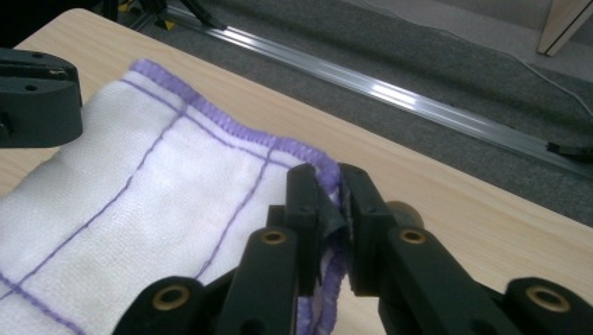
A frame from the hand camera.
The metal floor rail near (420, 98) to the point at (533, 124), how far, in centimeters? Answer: About 39.6 cm.
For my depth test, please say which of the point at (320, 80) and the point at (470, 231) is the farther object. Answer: The point at (320, 80).
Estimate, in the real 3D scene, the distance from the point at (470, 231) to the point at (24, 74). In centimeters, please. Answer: About 32.5 cm.
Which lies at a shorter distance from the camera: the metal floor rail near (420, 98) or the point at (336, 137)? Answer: The point at (336, 137).
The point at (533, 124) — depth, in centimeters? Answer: About 105.5 cm.
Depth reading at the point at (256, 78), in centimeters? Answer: About 119.9 cm.
